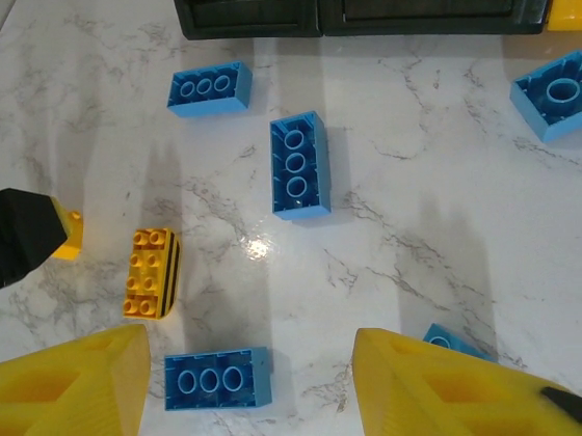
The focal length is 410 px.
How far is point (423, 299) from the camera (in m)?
0.219
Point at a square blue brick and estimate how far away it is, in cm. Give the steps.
Position in the image: (211, 90)
Opposite edges: (206, 67), (213, 114)
Span in pixels = √((213 - 206)² + (114 - 67)²) = 48 px
Real span ≈ 3.8 cm
Depth = focal length × real span / span in pixels = 410 × 3.8 / 48 = 32.5 cm
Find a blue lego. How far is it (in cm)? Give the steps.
Position in the image: (546, 96)
Opposite edges: (542, 66), (571, 131)
Span in pixels = √((571 - 542)² + (131 - 66)²) = 71 px
Real span ≈ 3.6 cm
Depth = focal length × real span / span in pixels = 410 × 3.6 / 71 = 20.8 cm
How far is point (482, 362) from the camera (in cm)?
7.1
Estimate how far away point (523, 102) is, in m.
0.208
